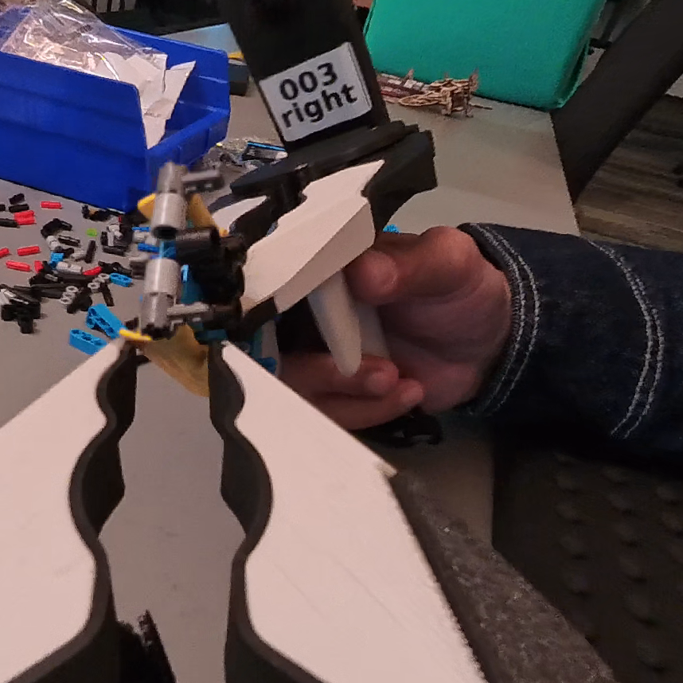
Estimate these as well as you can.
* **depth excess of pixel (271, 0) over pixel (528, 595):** 17.8 centimetres
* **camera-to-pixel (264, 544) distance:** 8.0 centimetres
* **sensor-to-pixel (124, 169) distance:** 49.2 centimetres
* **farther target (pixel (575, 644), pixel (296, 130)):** Pixel (296, 130)
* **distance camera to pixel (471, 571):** 8.3 centimetres
